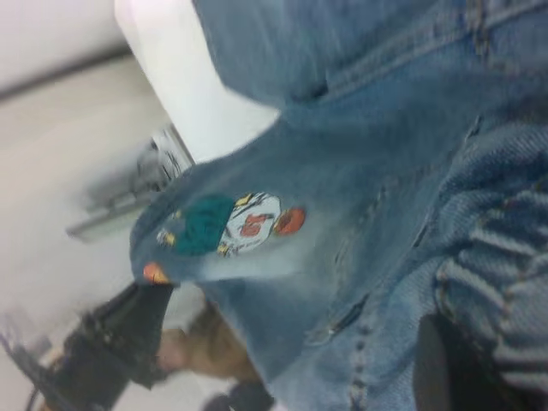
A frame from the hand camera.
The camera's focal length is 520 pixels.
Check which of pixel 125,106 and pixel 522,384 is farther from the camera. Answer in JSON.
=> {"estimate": "pixel 125,106"}
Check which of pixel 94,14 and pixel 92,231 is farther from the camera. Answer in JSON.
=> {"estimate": "pixel 92,231"}
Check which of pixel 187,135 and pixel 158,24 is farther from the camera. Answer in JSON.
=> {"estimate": "pixel 187,135"}
